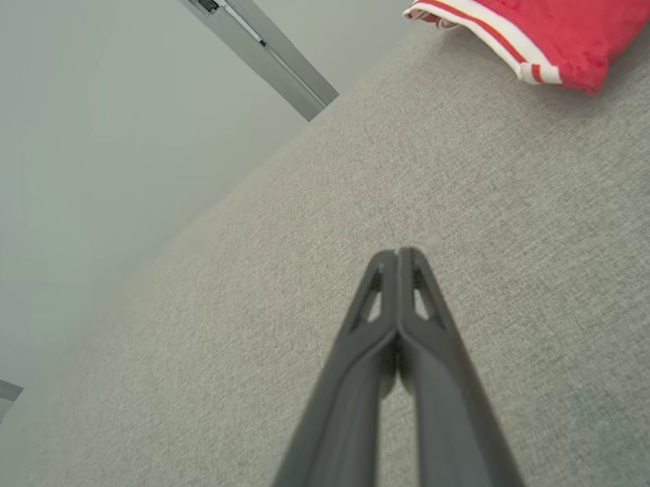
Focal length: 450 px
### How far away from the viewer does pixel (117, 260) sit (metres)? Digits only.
0.87

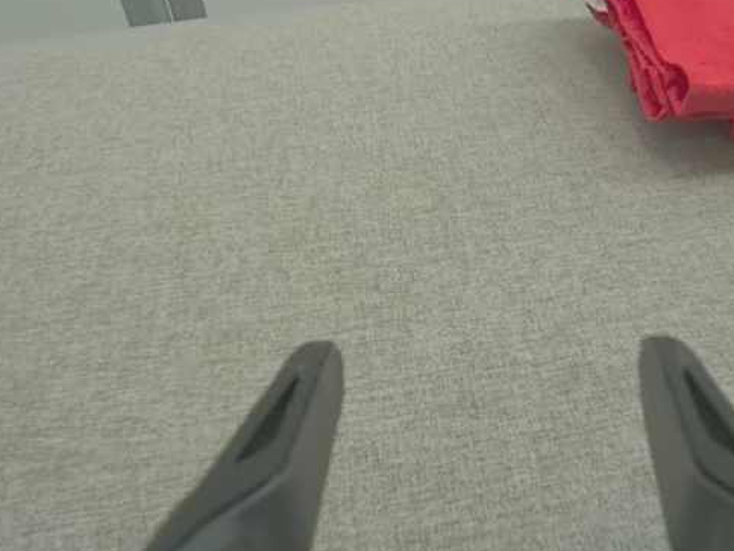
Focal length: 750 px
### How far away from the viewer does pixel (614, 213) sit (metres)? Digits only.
0.23

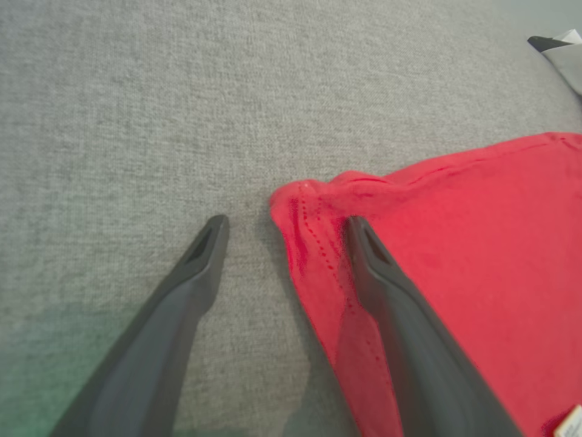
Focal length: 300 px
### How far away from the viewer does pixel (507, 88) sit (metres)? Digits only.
0.18

